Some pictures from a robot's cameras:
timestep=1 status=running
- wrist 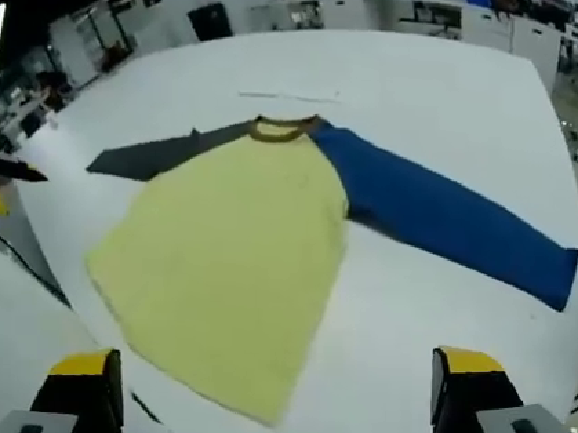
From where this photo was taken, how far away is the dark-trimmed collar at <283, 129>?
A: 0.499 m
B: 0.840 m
A
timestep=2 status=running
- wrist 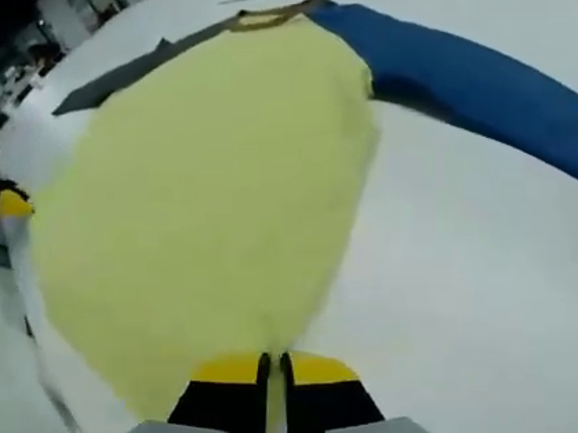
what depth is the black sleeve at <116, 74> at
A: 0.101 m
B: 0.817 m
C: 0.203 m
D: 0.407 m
D
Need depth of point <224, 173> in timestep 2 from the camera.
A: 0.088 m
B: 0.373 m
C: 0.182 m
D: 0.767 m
C
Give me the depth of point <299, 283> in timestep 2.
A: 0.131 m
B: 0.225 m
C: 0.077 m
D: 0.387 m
A
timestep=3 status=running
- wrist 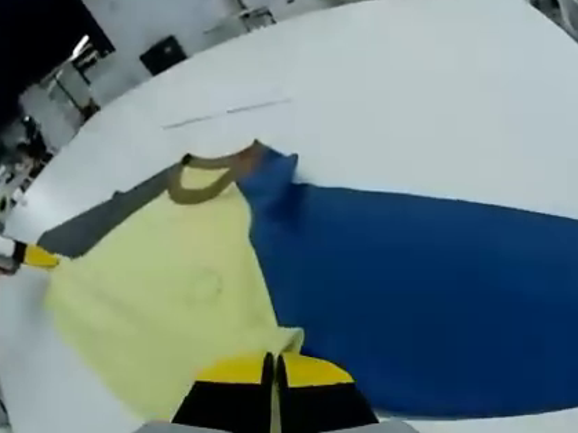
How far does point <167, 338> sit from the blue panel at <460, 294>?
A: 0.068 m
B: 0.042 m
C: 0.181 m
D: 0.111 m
C
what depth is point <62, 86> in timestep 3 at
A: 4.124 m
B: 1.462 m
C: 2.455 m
A
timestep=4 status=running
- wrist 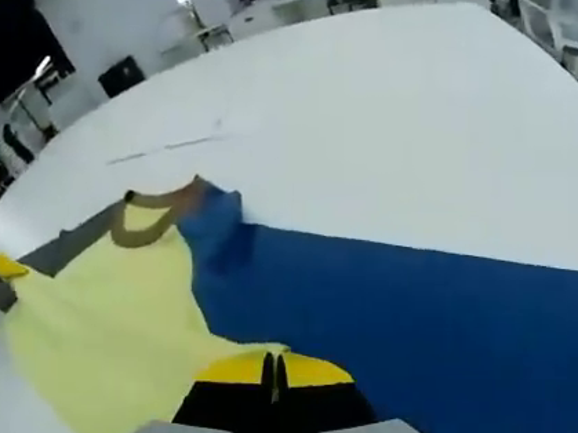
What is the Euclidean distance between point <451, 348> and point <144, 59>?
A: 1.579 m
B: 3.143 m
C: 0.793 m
B
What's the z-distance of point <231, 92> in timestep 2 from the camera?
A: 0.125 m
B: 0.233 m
B
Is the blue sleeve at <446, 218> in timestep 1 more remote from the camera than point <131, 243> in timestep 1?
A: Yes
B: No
B
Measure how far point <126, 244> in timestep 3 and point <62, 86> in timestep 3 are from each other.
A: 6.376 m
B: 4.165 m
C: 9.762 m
A
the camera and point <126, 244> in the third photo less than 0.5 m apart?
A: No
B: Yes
B
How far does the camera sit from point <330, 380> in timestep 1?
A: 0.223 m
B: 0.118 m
A
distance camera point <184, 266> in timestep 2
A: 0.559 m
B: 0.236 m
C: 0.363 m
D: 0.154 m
D
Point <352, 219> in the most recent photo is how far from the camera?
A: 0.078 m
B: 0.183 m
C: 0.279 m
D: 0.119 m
B
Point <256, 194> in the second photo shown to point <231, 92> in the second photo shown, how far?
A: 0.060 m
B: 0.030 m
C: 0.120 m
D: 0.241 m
C
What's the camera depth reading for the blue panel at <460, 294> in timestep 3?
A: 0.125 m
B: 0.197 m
A
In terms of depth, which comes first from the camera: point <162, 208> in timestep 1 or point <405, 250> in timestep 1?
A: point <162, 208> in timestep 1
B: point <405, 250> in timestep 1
B
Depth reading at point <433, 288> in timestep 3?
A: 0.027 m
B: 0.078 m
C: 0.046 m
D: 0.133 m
D
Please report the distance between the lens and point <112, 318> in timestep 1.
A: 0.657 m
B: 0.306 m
B
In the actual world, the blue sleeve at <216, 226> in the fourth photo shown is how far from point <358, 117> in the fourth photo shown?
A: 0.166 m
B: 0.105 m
A
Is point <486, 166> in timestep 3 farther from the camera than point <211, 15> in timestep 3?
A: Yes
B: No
B
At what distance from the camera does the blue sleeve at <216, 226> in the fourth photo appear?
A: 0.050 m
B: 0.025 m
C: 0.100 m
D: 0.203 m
D
